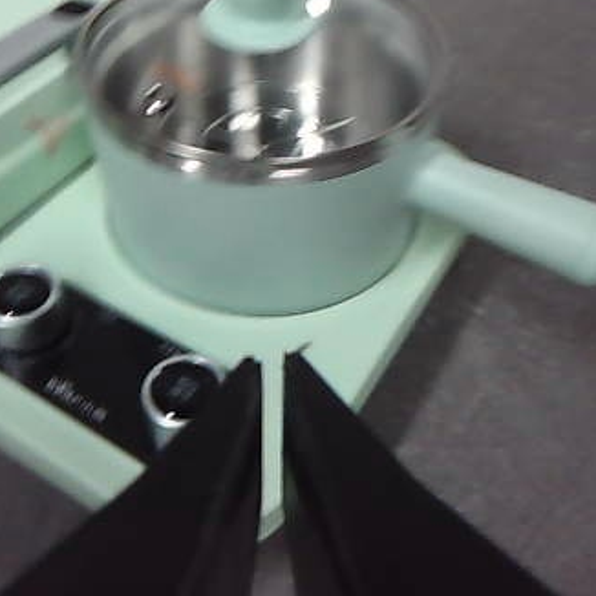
Question: left or right of the jaws: the lid at pixel (194,68)
Format: JSON
Answer: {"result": "left"}

Question: The lid at pixel (194,68): how far in front of the fingers, along the direction the hand points (cm)? Format: JSON
Answer: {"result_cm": 29.3}

